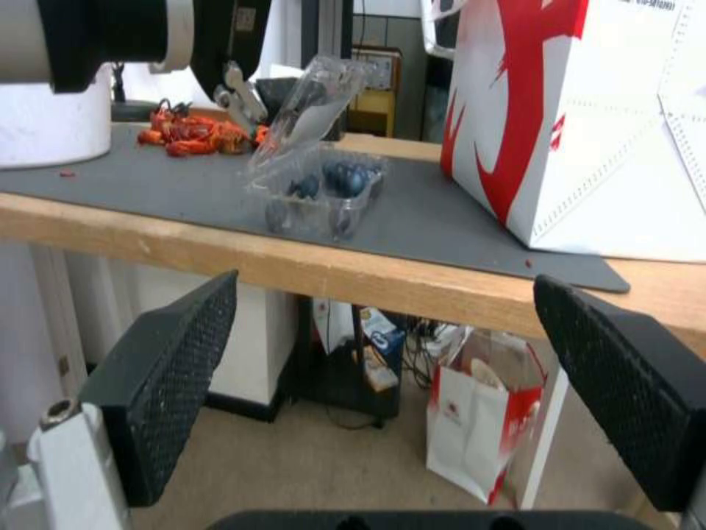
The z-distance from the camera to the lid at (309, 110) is 286 millimeters.
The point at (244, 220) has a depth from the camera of 329 millimeters.
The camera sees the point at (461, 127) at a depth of 453 millimeters.
